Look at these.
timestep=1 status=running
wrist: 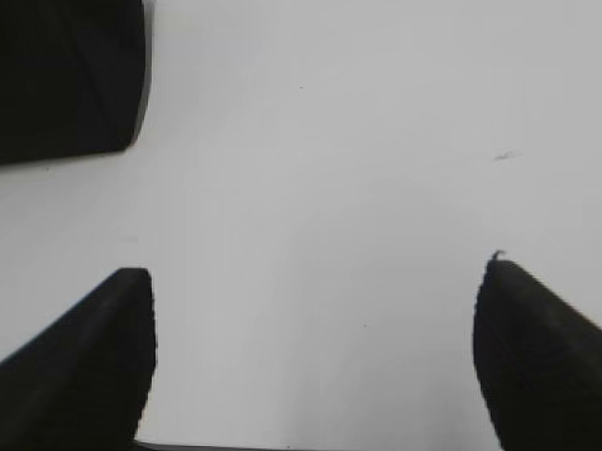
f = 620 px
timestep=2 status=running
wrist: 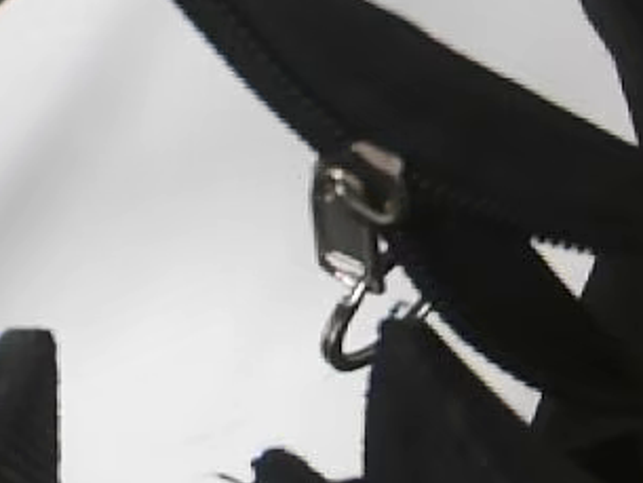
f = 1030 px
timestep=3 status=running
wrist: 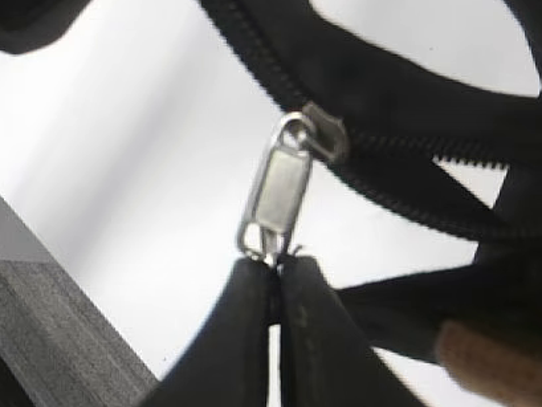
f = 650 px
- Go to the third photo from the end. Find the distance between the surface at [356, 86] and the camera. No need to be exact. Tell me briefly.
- 40 centimetres from the camera.
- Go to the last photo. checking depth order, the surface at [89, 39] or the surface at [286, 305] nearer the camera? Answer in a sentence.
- The surface at [286, 305] is closer.
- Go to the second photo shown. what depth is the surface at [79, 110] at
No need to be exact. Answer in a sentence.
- The depth is 40 centimetres.
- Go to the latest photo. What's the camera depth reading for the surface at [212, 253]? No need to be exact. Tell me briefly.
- Depth: 38 centimetres.
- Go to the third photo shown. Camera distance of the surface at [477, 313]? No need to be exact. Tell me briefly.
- Somewhere near 13 centimetres.
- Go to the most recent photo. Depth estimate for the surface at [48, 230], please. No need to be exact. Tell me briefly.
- 47 centimetres from the camera.
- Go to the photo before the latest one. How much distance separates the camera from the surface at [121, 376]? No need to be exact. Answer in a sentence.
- It's 37 centimetres away.
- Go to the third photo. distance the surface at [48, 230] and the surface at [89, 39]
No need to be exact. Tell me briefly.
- Looks like 14 centimetres.
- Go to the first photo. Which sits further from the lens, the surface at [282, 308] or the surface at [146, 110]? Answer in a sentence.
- The surface at [146, 110], it's more distant.
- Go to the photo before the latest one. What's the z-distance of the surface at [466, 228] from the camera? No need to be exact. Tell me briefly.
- Maybe 13 centimetres.
